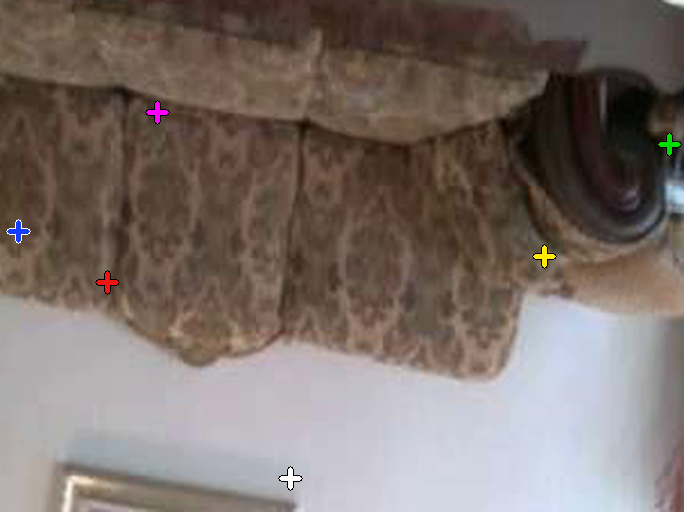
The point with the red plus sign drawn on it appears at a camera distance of 2.25 metres.
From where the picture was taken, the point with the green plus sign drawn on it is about 1.78 metres away.
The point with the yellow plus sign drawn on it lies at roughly 1.89 metres from the camera.
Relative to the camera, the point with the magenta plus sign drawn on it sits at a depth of 2.16 metres.
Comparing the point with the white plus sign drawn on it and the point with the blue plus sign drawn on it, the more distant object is the point with the white plus sign drawn on it.
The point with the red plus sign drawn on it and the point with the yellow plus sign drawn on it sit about 1.29 metres from each other.
